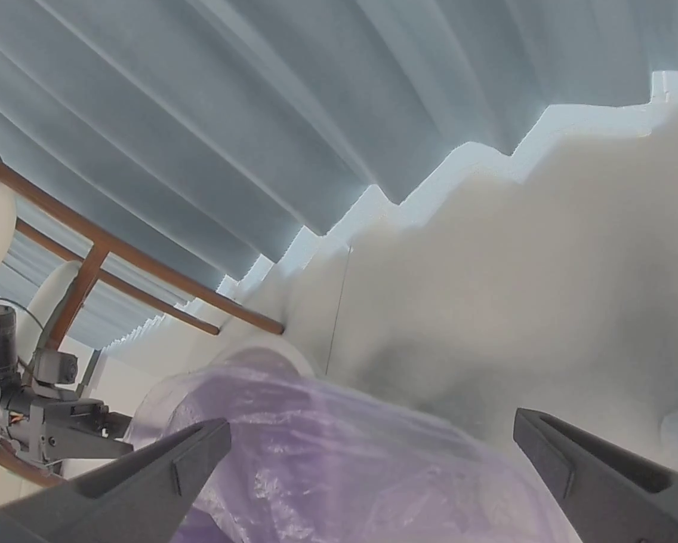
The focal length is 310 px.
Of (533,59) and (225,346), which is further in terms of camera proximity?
(225,346)

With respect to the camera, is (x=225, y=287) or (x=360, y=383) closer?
(x=360, y=383)

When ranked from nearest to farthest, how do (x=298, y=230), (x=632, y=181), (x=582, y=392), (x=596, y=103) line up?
(x=582, y=392) < (x=632, y=181) < (x=596, y=103) < (x=298, y=230)

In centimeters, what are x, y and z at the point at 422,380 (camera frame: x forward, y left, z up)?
(38.0, -10.7, -14.2)

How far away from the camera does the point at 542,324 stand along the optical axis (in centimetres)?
30.4

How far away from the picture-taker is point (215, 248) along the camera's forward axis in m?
0.852

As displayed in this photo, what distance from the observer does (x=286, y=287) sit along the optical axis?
0.756m

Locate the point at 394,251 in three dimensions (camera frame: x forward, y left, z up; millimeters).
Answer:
(553, -101, 37)

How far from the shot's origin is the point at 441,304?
16.61 inches

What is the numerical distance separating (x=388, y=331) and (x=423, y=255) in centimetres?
13.9

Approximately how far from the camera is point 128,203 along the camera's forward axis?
0.713m

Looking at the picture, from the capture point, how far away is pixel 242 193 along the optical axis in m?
0.694

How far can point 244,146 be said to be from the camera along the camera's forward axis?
0.532 meters

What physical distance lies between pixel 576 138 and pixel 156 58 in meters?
0.695

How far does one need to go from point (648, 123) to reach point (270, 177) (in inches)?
25.78

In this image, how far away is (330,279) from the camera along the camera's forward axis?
2.114ft

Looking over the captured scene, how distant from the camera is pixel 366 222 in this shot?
0.668 meters

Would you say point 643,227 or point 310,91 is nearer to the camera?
point 643,227

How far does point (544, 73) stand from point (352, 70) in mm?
303

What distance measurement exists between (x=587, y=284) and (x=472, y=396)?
188 mm

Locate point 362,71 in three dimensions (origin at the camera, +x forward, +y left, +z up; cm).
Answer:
(42.2, -2.9, 30.4)

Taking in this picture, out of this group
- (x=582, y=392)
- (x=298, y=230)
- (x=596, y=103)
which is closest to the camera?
(x=582, y=392)

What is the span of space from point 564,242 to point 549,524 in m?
0.321
